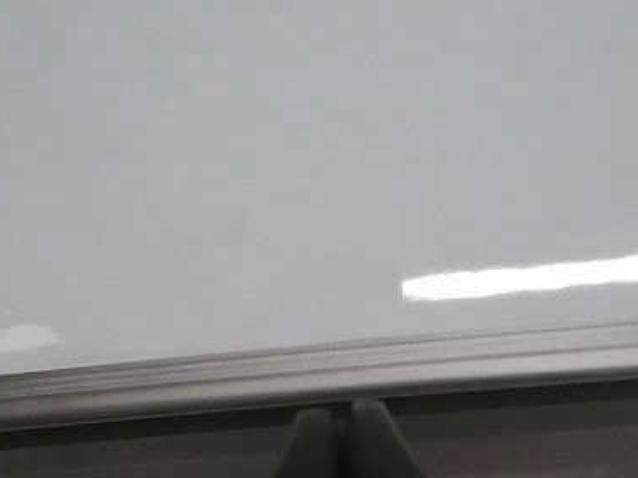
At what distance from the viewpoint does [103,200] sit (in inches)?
13.50

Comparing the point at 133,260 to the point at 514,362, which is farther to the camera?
the point at 133,260

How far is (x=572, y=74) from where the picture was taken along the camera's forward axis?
0.311m

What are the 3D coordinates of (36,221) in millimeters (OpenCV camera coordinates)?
(-116, -7, 348)

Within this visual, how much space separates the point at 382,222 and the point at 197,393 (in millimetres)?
97

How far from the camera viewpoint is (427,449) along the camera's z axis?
0.355 metres

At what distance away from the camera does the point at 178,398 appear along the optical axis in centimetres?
32.3

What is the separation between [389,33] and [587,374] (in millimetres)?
148

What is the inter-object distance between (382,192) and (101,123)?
12.0cm

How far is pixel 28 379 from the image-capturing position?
340mm

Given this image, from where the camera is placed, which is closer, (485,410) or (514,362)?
(514,362)

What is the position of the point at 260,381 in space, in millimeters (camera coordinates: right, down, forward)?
(-22, 54, 318)

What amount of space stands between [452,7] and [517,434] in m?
0.175

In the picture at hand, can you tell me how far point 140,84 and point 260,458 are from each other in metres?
0.163

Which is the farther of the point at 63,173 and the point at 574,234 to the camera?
the point at 63,173

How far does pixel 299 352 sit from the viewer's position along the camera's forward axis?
1.050ft

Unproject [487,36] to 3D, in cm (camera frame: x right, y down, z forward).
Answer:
(6.4, -7.7, 31.7)

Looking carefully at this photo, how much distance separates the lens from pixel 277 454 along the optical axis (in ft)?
1.150

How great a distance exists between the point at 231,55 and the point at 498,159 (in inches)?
4.50

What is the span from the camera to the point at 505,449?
35.4 centimetres

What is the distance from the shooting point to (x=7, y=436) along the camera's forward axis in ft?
1.131
